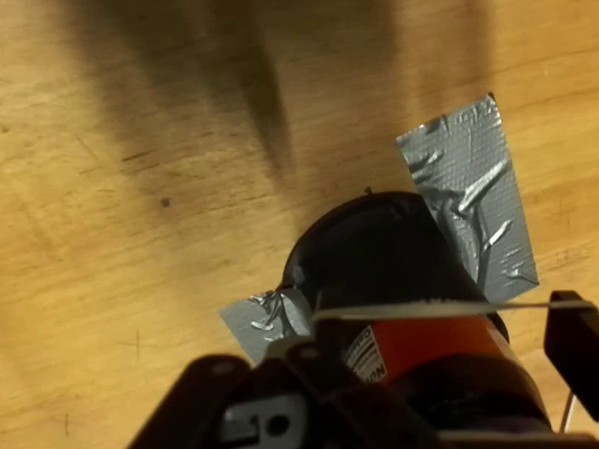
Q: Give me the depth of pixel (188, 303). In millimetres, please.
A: Maybe 278 mm.
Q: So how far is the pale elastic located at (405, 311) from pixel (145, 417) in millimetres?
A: About 187 mm apart.
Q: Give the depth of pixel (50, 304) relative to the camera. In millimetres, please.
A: 268 mm.
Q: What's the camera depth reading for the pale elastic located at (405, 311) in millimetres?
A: Estimated at 203 mm.
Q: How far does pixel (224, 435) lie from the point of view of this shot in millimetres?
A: The depth is 102 mm.
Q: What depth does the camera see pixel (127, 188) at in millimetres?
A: Looks like 244 mm.
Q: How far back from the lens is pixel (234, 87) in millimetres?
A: The camera is 227 mm from pixel (234, 87).
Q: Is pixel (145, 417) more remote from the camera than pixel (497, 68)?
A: Yep.
